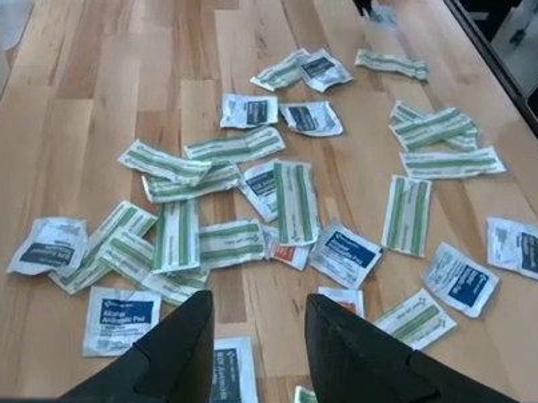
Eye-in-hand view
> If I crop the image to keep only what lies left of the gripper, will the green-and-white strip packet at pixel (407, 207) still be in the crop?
No.
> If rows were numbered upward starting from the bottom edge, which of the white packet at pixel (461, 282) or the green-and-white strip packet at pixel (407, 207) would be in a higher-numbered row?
The green-and-white strip packet.
